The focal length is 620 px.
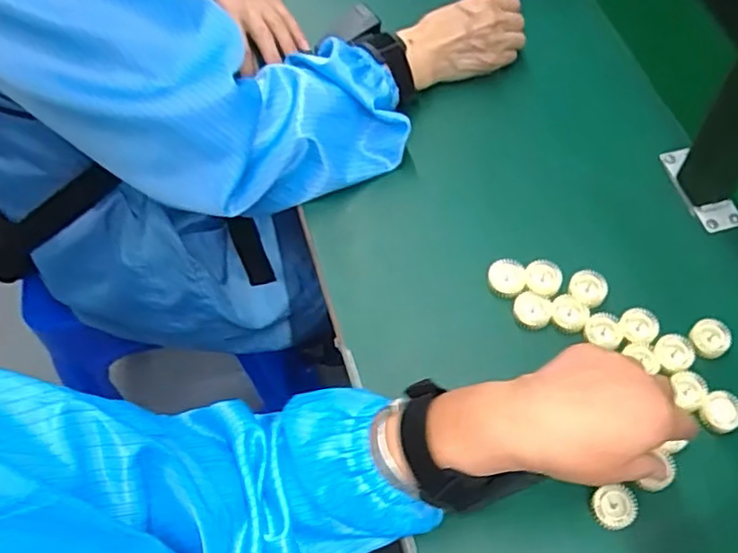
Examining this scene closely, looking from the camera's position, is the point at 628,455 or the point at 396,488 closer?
the point at 628,455

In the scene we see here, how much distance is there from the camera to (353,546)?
398 millimetres

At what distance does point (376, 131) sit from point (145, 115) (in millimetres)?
180

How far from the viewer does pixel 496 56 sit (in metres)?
0.628

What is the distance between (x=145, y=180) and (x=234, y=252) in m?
0.228

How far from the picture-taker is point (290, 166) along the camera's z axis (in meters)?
0.553

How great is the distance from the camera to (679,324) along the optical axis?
19.09 inches

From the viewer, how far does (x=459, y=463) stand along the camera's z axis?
0.332m

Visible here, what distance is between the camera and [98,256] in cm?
69.7

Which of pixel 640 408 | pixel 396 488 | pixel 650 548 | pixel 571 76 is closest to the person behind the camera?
pixel 640 408

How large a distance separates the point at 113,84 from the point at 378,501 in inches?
13.45

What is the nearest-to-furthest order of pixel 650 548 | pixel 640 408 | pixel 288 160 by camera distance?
pixel 640 408 → pixel 650 548 → pixel 288 160

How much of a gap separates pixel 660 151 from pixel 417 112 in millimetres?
239

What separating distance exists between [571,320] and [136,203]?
1.459ft

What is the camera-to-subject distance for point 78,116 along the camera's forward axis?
19.80 inches

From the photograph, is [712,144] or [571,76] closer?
[712,144]

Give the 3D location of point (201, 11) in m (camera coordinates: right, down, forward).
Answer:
(-0.116, -0.190, 0.529)

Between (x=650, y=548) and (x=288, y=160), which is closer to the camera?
(x=650, y=548)

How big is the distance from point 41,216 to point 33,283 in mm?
133

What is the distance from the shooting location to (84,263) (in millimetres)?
706

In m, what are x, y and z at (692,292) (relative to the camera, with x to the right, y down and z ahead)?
(0.280, 0.013, 0.502)

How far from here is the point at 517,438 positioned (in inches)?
12.74

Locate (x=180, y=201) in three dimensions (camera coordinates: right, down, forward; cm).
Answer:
(-14.2, -5.4, 54.5)
